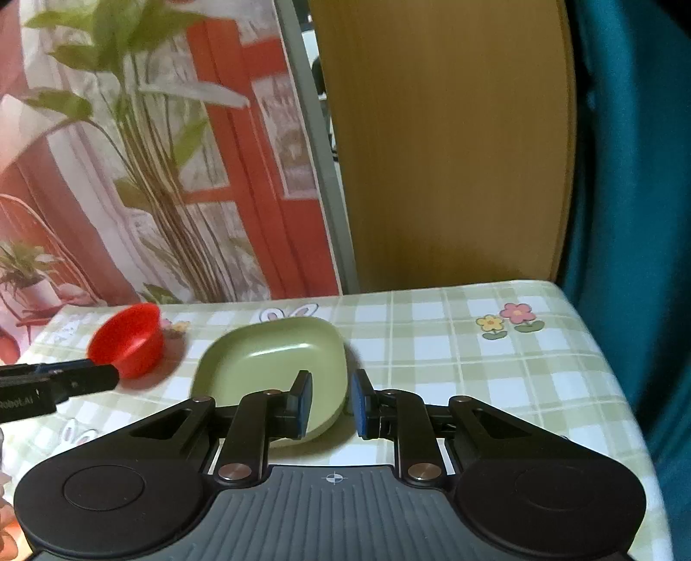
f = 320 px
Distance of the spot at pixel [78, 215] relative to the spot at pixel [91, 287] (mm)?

193 mm or so.

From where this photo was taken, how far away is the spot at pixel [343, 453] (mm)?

The camera is 243 mm from the spot at pixel [343, 453].

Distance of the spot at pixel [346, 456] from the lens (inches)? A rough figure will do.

Maybe 9 in.

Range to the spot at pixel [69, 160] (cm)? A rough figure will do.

About 34 cm.

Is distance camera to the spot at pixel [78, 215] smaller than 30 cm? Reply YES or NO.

NO

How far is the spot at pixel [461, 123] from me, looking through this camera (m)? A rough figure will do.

The depth is 0.29 m.

